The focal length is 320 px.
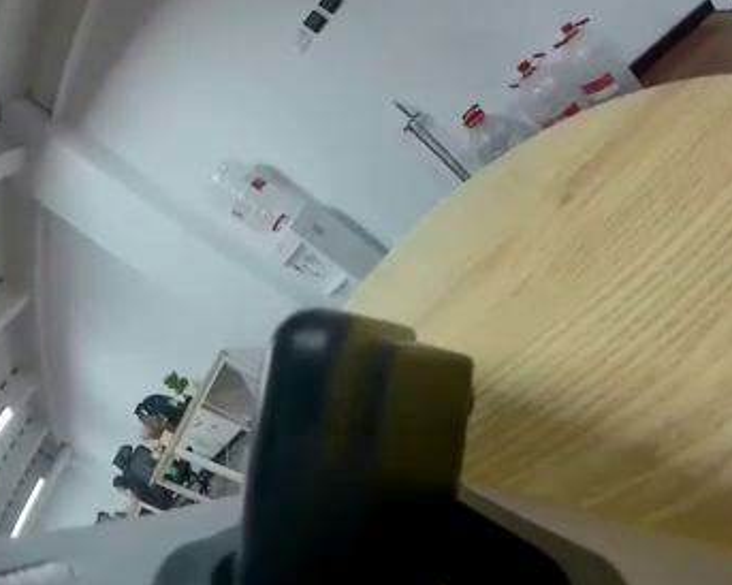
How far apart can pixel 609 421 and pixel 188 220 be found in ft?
6.629

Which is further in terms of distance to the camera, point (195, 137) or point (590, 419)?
point (195, 137)

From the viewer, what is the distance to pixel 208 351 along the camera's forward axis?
7.862 feet

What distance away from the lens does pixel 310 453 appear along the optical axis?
55 mm

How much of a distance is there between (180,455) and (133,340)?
1.157 metres

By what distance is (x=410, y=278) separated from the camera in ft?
0.958

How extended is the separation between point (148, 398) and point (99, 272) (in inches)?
43.13

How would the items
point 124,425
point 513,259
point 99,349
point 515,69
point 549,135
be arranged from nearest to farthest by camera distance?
point 513,259 < point 549,135 < point 515,69 < point 99,349 < point 124,425

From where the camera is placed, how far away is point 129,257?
1.792 m

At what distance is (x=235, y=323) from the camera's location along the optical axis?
204.3 cm

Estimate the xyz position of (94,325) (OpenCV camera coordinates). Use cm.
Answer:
(-233.1, 23.1, 231.9)

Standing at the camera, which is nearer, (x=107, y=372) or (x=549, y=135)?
(x=549, y=135)

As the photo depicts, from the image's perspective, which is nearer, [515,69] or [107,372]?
[515,69]

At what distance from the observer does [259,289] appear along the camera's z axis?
74.07 inches

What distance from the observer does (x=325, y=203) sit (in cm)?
178.1

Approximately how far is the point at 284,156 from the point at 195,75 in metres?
0.641

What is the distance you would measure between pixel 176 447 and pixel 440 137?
95.54 inches

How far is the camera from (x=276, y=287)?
188.1 cm

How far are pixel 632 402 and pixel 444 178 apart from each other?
1.738m

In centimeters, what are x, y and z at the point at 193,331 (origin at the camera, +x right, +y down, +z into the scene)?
(-132.3, 28.1, 229.2)

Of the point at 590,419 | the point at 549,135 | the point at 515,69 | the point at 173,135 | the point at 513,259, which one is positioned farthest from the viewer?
the point at 173,135

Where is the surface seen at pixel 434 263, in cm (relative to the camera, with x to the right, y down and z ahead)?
(5.9, -2.6, 27.4)

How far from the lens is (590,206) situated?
15.7 centimetres
